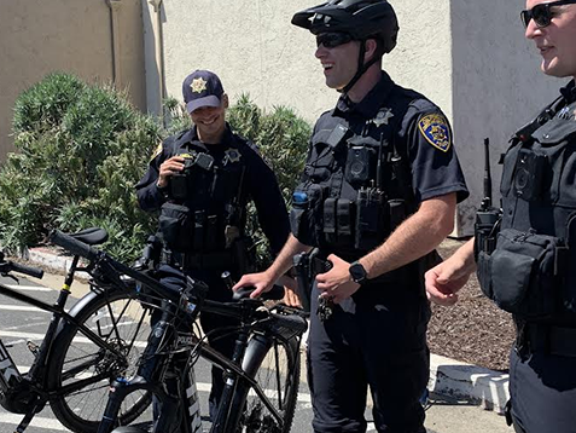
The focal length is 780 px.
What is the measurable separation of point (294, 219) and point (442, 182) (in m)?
0.59

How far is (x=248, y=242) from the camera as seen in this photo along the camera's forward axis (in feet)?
13.3

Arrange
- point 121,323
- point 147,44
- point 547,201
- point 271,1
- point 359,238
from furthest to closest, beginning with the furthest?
1. point 147,44
2. point 271,1
3. point 121,323
4. point 359,238
5. point 547,201

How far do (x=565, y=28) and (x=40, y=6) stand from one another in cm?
1402

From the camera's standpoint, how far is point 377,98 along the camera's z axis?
287 cm

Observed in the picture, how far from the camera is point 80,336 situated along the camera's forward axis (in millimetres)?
4237

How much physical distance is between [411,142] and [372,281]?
0.50m

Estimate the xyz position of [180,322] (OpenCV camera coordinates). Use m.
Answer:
(-0.39, 0.38, 2.84)

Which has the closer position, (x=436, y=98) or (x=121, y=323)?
(x=121, y=323)

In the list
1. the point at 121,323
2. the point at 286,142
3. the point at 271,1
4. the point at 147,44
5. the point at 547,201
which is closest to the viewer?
the point at 547,201

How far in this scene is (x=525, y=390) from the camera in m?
2.12

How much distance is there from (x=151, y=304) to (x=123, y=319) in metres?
1.72

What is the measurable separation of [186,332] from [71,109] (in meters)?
7.29

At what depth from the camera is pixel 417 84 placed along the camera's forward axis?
10.3 metres

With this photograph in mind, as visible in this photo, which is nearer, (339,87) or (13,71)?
(339,87)

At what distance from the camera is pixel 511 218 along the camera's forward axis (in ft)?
7.05

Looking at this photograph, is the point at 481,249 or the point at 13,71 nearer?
the point at 481,249

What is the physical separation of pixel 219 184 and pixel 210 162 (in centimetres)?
12

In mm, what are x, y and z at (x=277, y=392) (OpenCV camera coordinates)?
(-53, 793, 3612)

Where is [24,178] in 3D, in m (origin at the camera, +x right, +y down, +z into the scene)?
(-3.36, -0.48, 9.78)

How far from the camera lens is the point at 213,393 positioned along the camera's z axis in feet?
11.3

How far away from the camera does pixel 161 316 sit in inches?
112

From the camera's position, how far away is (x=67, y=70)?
584 inches
